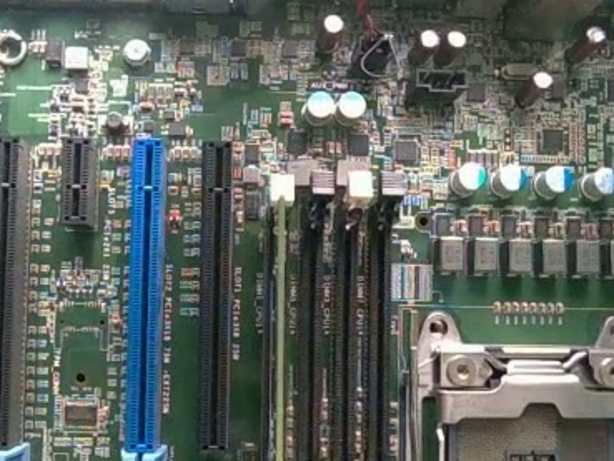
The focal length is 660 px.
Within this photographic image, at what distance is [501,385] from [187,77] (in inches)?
5.27

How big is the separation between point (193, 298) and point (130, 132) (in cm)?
5.5

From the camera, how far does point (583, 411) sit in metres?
0.20

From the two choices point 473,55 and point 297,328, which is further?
point 473,55

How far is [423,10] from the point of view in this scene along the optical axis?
0.22 m

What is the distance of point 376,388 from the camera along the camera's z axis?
0.20 m

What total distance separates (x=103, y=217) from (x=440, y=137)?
0.11m

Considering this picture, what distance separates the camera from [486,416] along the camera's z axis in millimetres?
198

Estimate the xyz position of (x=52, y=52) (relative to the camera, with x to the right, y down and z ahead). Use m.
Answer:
(-0.079, -0.055, 0.203)

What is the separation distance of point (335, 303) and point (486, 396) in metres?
0.05

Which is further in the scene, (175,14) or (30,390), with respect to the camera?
(175,14)

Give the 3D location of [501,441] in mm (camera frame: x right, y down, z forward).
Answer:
(59, 64, 198)

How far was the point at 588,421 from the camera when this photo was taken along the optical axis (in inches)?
7.97

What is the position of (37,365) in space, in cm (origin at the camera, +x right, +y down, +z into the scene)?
(-8.1, 4.0, 18.8)

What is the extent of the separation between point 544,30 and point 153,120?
124 millimetres

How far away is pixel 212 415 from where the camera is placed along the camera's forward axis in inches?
7.36

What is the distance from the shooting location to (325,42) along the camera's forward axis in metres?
0.21

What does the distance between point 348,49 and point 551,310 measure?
103 millimetres

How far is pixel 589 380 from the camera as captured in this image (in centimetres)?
20.3

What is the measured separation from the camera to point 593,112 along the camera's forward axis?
0.22 meters

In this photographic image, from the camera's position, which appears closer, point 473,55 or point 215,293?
point 215,293
